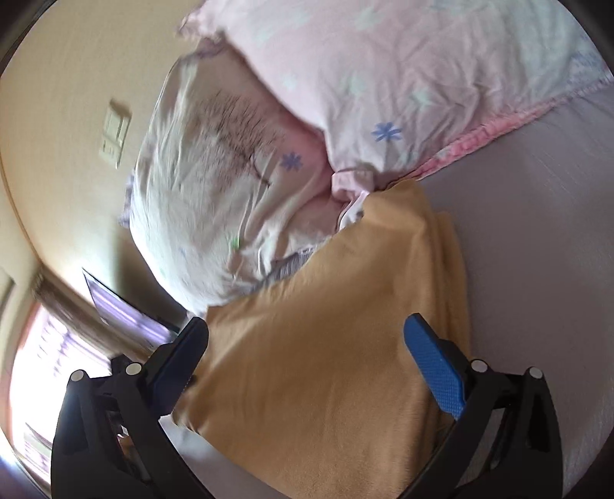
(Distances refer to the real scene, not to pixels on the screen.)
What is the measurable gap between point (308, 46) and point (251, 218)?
21.7 cm

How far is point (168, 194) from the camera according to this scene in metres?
0.303

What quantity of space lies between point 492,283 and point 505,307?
2.0cm

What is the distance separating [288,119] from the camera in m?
0.261

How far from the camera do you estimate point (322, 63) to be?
156mm

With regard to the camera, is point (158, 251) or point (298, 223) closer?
point (298, 223)

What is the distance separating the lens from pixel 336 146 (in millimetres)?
225

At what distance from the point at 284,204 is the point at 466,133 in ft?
0.747

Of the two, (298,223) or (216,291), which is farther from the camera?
(216,291)

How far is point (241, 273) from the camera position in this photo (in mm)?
369

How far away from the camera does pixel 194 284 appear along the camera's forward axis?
1.332 ft

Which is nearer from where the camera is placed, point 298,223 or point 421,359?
point 421,359

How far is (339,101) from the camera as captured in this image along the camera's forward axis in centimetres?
18.0

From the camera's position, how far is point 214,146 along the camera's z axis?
257 millimetres

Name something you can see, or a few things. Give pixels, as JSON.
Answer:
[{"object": "window", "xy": [50, 368]}, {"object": "switch plate", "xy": [114, 134]}]

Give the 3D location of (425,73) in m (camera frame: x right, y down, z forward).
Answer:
(0.095, -0.140, 0.131)

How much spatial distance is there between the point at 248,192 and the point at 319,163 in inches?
3.77

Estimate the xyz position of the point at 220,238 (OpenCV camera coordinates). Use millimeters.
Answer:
(-124, -17, 326)
